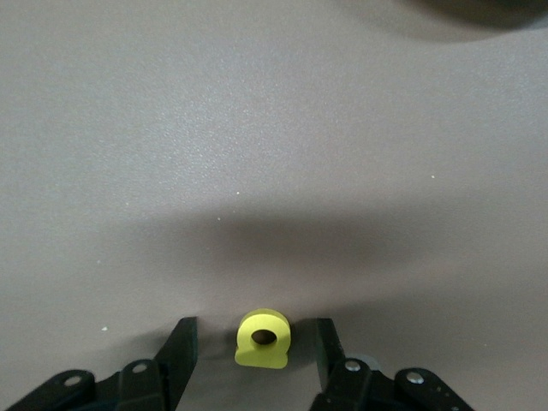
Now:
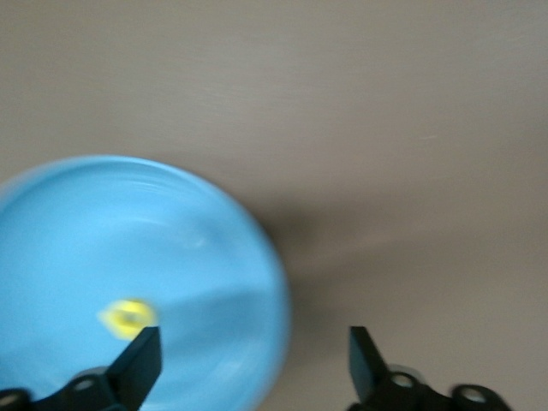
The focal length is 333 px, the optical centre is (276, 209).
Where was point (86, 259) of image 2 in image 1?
out of view
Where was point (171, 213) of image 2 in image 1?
out of view
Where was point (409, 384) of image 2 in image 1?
on the gripper
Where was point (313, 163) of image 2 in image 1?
out of view
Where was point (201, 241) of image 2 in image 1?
out of view
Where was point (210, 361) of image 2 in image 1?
out of view
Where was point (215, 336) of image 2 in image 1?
out of view
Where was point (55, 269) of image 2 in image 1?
out of view
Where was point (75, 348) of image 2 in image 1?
out of view
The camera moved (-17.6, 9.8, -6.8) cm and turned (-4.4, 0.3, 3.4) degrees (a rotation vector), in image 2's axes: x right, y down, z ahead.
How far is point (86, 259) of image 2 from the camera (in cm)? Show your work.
In image 1: out of view, so can't triangulate
Depth by eye ~ 21.6 cm
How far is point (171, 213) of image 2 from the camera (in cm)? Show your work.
In image 1: out of view, so can't triangulate
Depth by eye ~ 21.3 cm
